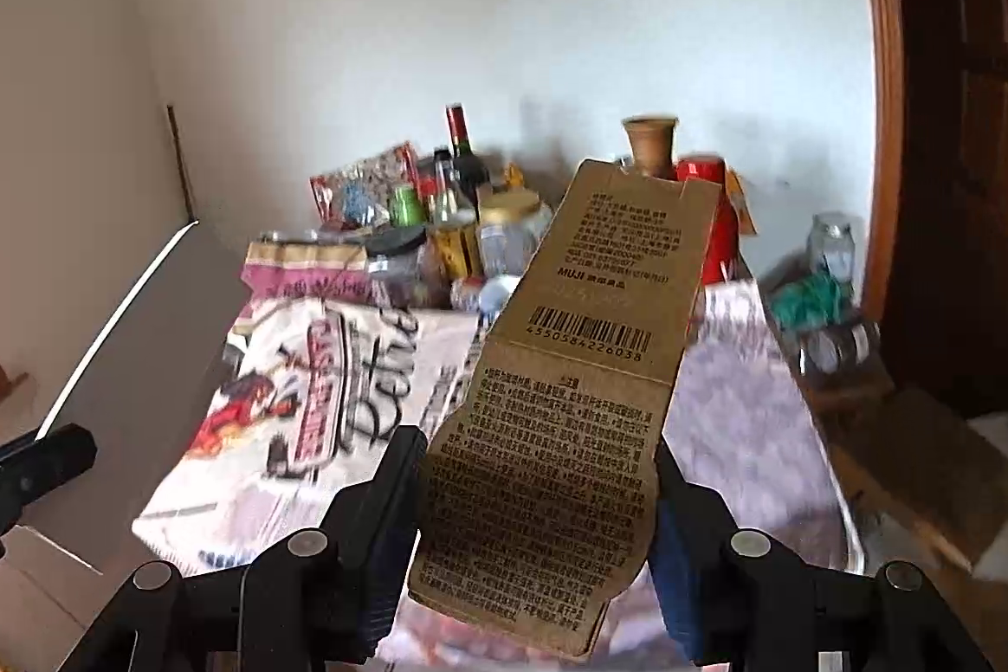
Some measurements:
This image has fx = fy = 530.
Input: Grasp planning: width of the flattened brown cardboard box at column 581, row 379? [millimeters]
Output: 42
